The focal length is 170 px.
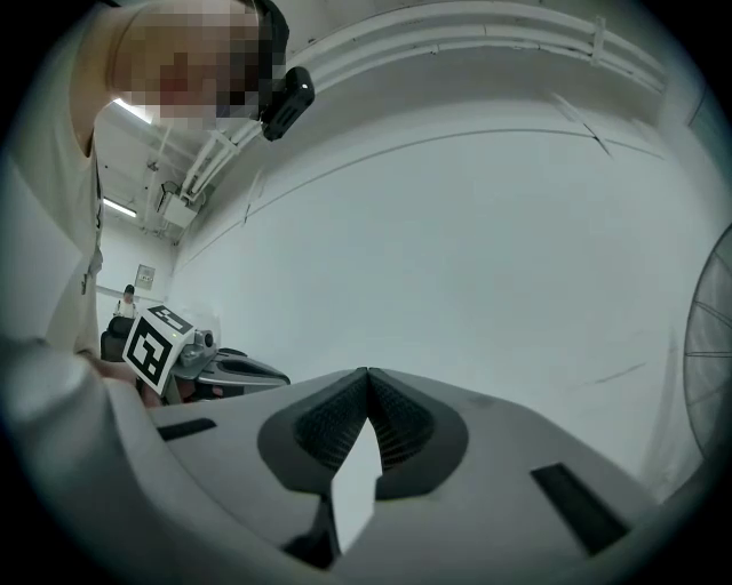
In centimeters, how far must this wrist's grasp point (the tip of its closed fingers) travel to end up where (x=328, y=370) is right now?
62.6

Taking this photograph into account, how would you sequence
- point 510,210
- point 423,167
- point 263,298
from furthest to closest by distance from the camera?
point 263,298, point 423,167, point 510,210

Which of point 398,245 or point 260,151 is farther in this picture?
point 260,151

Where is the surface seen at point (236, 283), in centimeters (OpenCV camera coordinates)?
(-97.6, -3.7, 110.7)

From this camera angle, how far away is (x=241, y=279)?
1.078 meters

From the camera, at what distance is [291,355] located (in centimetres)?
74.4

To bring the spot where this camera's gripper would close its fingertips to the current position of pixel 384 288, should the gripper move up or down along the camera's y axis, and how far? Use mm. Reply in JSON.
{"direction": "up", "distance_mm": 55}

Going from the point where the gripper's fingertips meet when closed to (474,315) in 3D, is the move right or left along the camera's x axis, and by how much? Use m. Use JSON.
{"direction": "right", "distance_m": 0.339}

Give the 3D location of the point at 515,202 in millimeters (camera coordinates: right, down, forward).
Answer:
(549, -320, 485)

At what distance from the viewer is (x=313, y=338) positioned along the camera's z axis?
2.325 feet

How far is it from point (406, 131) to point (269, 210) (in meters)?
1.064

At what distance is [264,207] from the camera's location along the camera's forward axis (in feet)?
3.854

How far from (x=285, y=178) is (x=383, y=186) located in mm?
964

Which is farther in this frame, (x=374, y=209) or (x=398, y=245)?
(x=374, y=209)

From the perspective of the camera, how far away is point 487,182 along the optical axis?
54.1cm

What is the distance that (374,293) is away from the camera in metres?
0.640

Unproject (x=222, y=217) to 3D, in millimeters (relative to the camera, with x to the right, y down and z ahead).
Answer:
(-1819, -897, 1702)

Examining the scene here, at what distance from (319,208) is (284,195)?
45.4cm

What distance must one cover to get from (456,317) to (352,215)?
615 mm

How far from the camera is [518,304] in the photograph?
0.432 m

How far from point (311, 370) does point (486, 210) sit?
0.940m

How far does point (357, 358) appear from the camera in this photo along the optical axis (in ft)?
2.005

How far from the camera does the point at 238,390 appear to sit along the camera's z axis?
0.478 feet

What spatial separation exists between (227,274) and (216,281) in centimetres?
23.8

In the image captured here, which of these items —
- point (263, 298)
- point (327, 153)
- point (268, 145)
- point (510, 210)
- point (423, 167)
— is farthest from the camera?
point (268, 145)

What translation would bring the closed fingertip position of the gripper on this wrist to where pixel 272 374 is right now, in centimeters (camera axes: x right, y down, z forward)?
(-11.3, 5.6, 8.4)

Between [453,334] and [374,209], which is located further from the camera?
[374,209]
